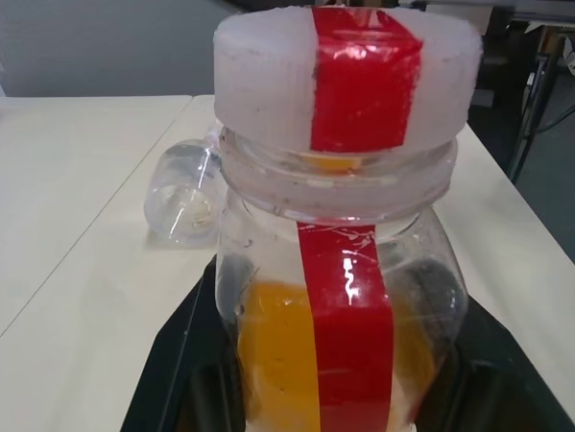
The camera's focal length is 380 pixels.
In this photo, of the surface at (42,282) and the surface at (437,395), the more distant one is the surface at (42,282).
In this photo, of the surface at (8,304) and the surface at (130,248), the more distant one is the surface at (130,248).
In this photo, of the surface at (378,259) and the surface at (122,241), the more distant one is the surface at (122,241).
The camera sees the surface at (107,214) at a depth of 0.342 m.
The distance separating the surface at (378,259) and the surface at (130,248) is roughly 0.280 m.
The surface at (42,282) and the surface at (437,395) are 0.291 m apart.
